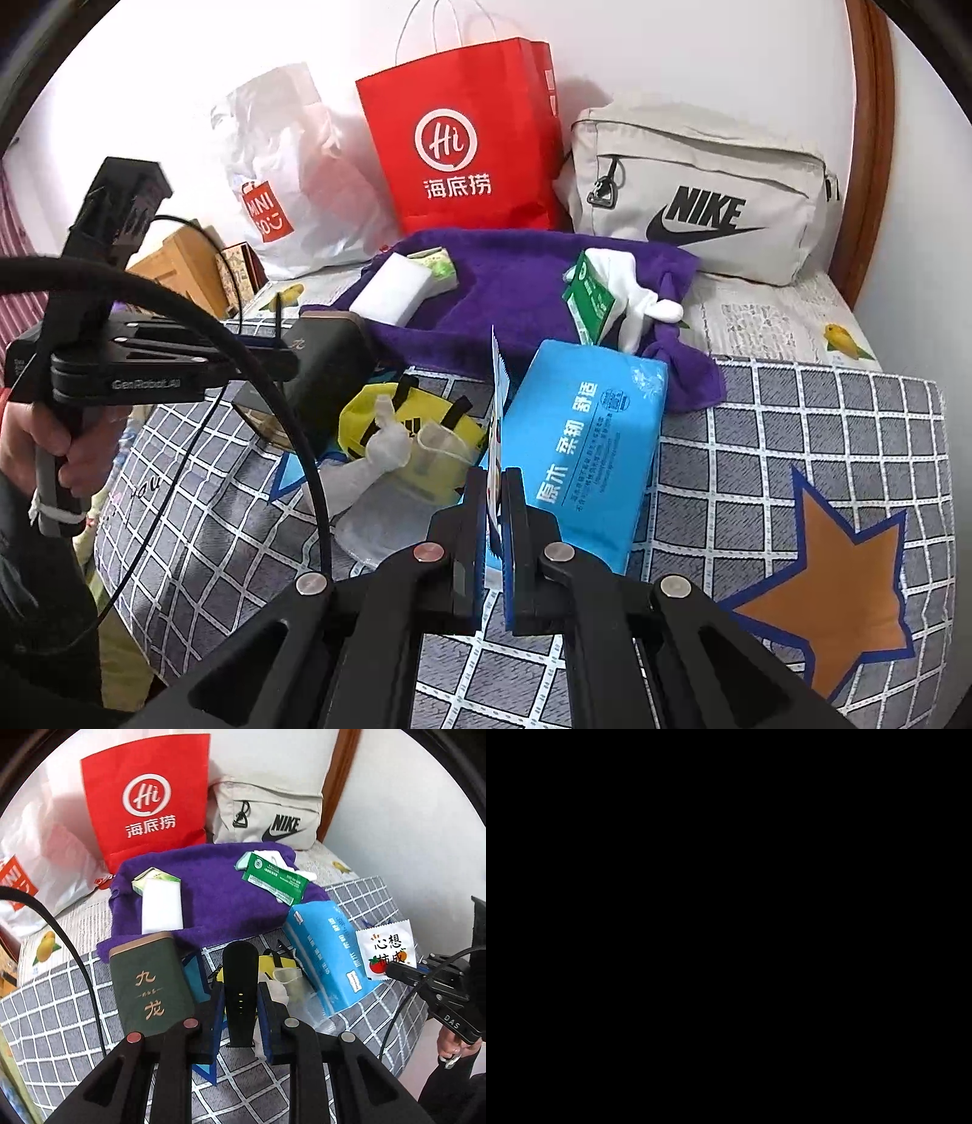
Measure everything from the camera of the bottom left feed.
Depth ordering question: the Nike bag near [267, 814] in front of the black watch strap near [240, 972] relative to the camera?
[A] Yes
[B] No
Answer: [B] No
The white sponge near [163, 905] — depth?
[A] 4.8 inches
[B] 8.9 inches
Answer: [B] 8.9 inches
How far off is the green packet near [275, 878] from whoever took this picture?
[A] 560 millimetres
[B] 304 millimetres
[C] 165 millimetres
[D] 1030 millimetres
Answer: [B] 304 millimetres
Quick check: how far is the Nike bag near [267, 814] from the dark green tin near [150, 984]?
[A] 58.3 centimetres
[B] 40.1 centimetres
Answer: [B] 40.1 centimetres
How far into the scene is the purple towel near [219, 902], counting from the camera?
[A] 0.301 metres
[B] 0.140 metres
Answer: [A] 0.301 metres
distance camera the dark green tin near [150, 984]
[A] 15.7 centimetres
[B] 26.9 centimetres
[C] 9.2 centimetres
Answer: [A] 15.7 centimetres
